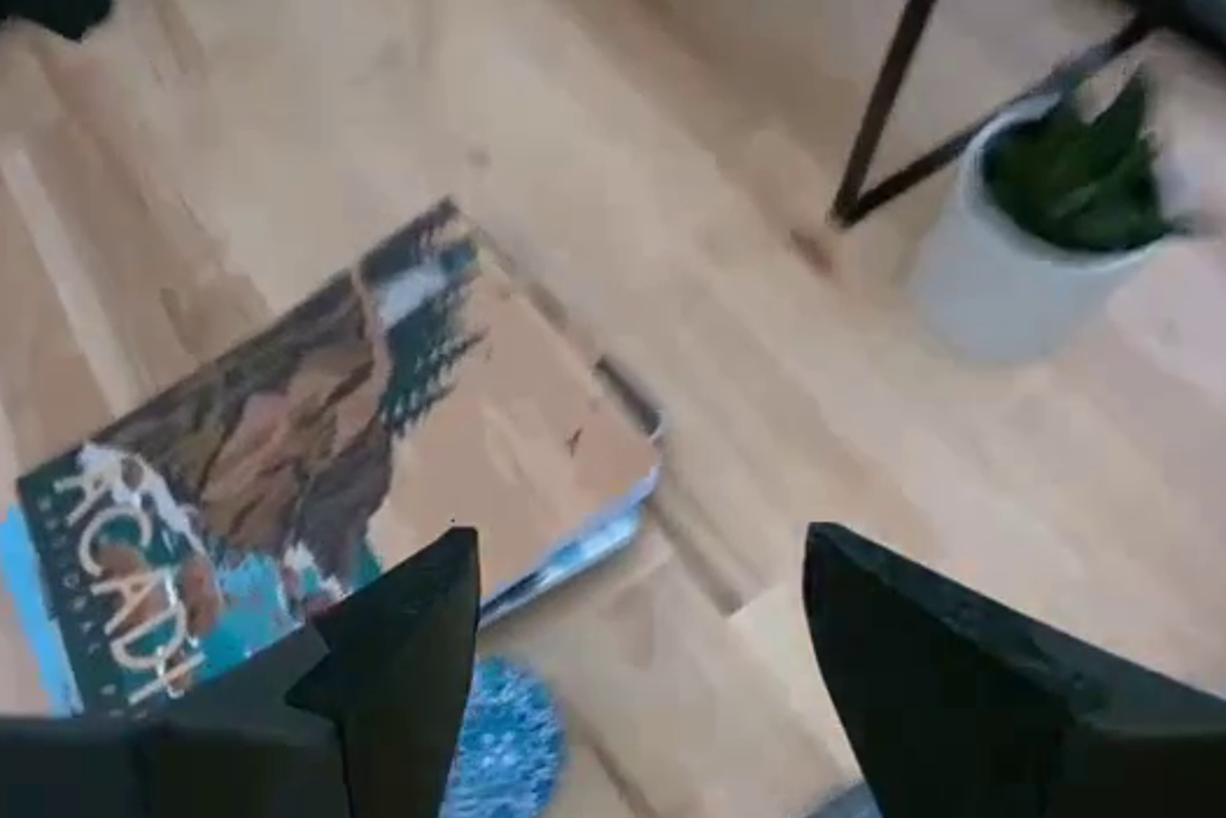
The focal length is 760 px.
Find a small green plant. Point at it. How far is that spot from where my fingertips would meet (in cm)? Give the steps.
Where the fingertips would meet: at (643, 552), depth ≈ 10.9 cm
Small green plant: at (1066, 166), depth ≈ 26.0 cm
Forward = object depth − fingertip depth = 26.0 − 10.9 = 15.1 cm
Right of the fingertips ≈ 16.2 cm
Down from the fingertips ≈ -10.8 cm
Distance = √(forward² + right² + down²) = √(15.1² + 16.2² + (-10.8)²) = 24.6 cm
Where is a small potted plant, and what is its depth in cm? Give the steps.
Location: (1057, 217)
Opposite edges: (976, 135), (1115, 285)
Size in the image = √((1115 − 976)² + (285 − 135)²) = 205 px
True size ≈ 7.3 cm
Depth = focal length × true size / size in the image = 760 × 7.3 / 205 = 27.1 cm
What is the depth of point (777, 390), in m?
0.33
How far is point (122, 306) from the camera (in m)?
0.38
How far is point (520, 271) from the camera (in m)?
0.36
